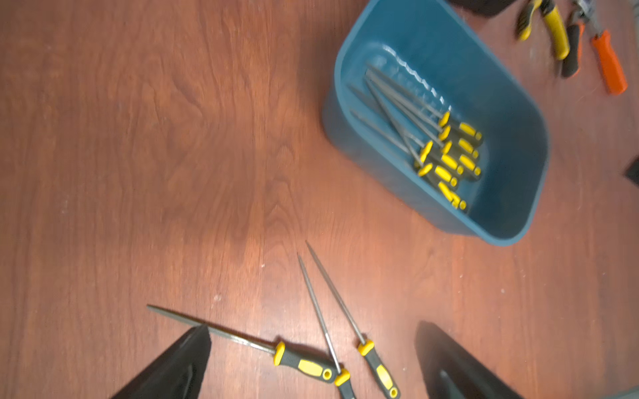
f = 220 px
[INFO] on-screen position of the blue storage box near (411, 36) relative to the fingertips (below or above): above
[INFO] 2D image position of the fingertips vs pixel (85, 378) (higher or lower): higher
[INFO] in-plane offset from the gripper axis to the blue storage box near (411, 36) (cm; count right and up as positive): (10.6, 13.0)
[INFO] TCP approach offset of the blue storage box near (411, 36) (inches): 9.3
